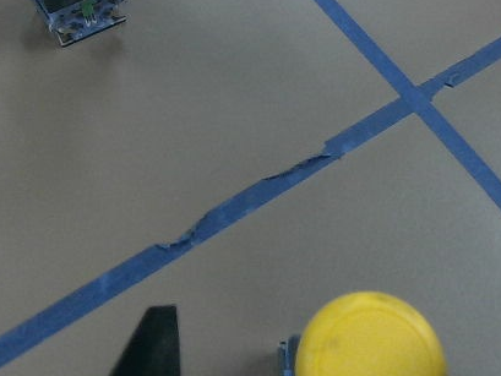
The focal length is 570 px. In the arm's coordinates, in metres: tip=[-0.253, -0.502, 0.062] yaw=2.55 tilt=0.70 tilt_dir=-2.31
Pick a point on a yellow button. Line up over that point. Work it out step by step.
Yellow button: at (368, 350)
Going straight down, the gripper lands at: (343, 316)
Error right in the picture ≈ 0.003 m
Error up in the picture ≈ -0.013 m
Picture right, in the arm's axes = (cos(yaw), sin(yaw)) = (cos(2.55), sin(2.55)) = (-0.830, 0.558)
Picture up, in the arm's axes = (-sin(yaw), cos(yaw)) = (-0.558, -0.830)
Move = error right × picture right + error up × picture up = 0.003 × (-0.830, 0.558) + (-0.013) × (-0.558, -0.830) = (0.005, 0.012) m
New position = tip + move = (-0.253, -0.502) + (0.005, 0.012) = (-0.248, -0.490) m
Length of the move = √(0.005² + 0.012²) = 0.013 m
Lined up already (within 0.02 m)? 0.013 < 0.02, so yes
